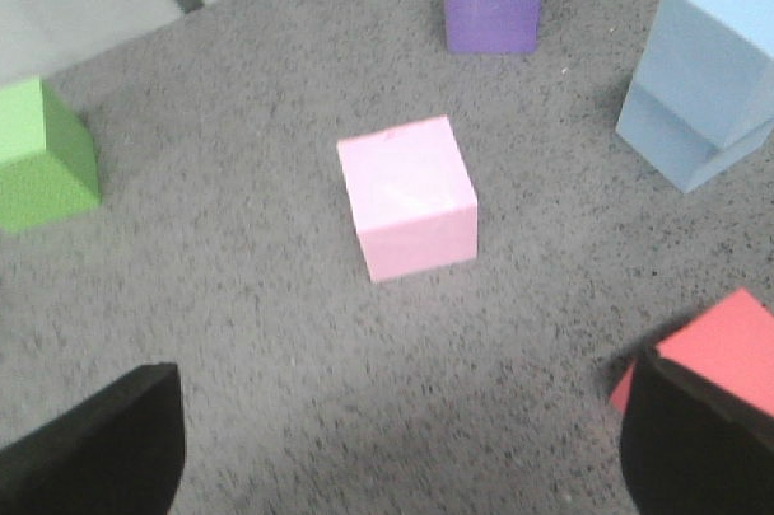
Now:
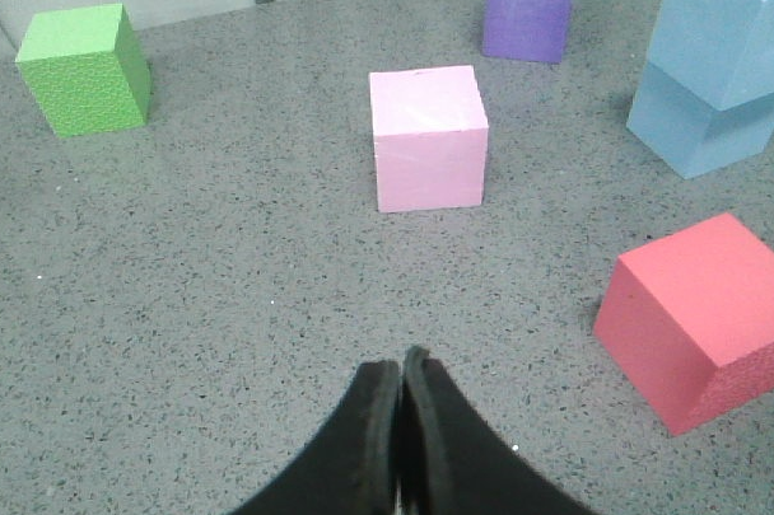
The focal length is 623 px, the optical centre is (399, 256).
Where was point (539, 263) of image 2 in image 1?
[546, 322]
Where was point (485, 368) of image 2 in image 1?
[508, 457]
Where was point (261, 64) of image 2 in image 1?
[209, 99]
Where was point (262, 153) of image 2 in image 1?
[235, 222]
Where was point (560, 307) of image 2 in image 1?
[574, 373]
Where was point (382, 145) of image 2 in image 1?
[367, 237]
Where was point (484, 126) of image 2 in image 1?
[473, 202]
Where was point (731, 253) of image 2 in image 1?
[749, 340]
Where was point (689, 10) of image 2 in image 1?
[682, 43]
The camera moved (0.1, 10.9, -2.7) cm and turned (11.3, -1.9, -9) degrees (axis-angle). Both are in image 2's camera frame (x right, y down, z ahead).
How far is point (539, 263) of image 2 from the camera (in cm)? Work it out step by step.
Match in image 1: (546, 322)
Lens distortion: small
Without the rotation = (546, 322) rotated by (-11.3, 1.9, 9) degrees = (552, 477)
Shift in y = 477 - 263 = 214 px
Pixels from centre = 477 - 256 = 221 px
Depth = (focal length * move down - pixels from centre * move ahead) / shift = (623 * 10.9 - 221 * (-2.7)) / 214 = (6790.7 - (-596.7)) / 214 = 7387.4 / 214 = 34.5 cm
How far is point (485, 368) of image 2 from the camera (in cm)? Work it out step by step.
Match in image 1: (508, 457)
Lens distortion: small
Without the rotation = (508, 457) rotated by (-11.3, 1.9, 9) degrees = (494, 624)
Shift in y = 624 - 368 = 256 px
Pixels from centre = 624 - 256 = 368 px
Depth = (focal length * move down - pixels from centre * move ahead) / shift = (623 * 10.9 - 368 * (-2.7)) / 256 = (6790.7 - (-993.6)) / 256 = 7784.3 / 256 = 30.4 cm
